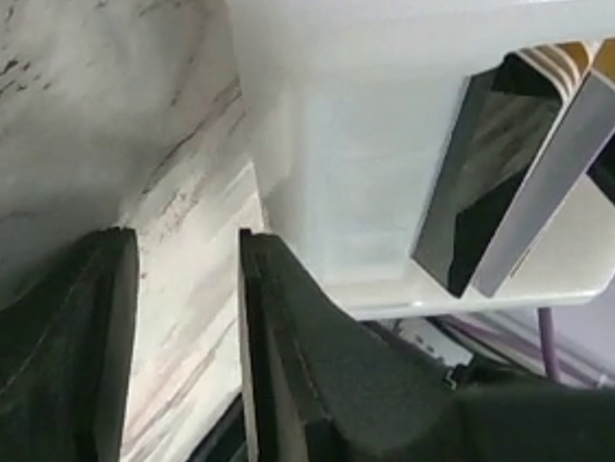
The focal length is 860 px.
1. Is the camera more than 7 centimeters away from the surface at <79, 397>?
Yes
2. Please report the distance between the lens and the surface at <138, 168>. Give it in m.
0.145 meters from the camera.
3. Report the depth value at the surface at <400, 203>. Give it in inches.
5.7 inches, roughly.
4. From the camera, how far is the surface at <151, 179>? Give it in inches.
Roughly 6.0 inches.
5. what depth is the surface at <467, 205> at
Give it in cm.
The camera is 14.4 centimeters from the surface at <467, 205>.
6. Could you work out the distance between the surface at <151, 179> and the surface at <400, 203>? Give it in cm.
About 4.4 centimeters.
